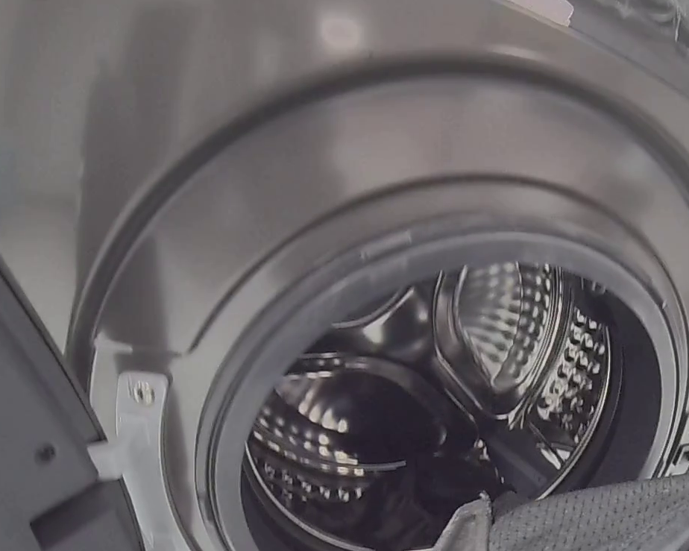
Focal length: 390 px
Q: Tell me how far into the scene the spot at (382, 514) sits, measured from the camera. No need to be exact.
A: Roughly 37 cm.
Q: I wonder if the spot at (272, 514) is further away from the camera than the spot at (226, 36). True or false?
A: true
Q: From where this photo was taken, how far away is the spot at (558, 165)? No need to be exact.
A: Looks like 17 cm.
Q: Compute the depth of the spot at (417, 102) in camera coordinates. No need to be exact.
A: The depth is 16 cm.
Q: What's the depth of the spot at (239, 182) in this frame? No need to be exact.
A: That's 16 cm.
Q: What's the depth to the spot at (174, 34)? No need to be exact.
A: Somewhere near 14 cm.
